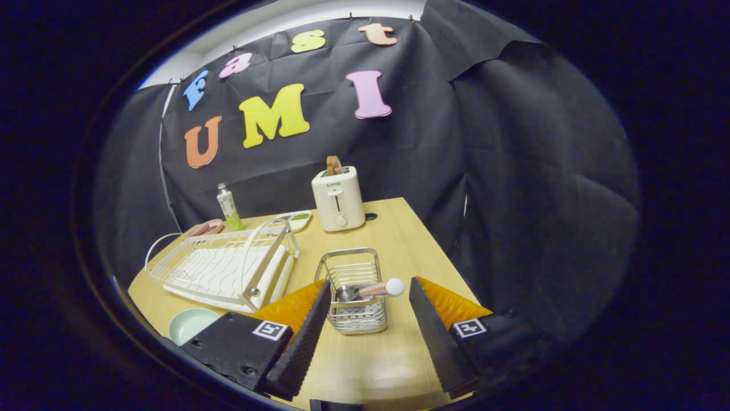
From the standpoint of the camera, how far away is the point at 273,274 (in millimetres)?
297

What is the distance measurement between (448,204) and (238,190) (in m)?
1.069

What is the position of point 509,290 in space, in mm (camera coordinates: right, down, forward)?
(542, 359, 488)

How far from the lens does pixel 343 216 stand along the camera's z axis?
470 millimetres

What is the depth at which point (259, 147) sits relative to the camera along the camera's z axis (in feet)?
2.303

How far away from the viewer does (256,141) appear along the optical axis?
27.19 inches

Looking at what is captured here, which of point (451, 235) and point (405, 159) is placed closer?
point (405, 159)

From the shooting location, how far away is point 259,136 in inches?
26.98

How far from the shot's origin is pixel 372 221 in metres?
0.538

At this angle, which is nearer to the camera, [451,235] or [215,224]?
[215,224]

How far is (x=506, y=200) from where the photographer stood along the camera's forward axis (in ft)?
1.751

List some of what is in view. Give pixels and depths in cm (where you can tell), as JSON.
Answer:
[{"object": "divided white tray", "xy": [293, 220], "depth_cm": 60.9}, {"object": "wire basket", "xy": [353, 291]}, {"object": "pale green plate", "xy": [191, 325]}, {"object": "green-white tube", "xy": [229, 208], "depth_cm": 52.3}, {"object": "pink dish", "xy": [206, 229]}, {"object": "white toaster", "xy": [339, 198], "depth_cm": 45.0}]

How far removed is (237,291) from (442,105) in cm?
101.4

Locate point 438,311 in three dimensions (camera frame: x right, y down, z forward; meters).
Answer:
(0.041, 0.069, 0.087)

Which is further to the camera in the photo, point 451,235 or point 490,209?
point 451,235

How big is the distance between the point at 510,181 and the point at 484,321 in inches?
24.99

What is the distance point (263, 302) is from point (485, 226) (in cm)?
81.8

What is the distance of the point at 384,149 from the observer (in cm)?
76.8
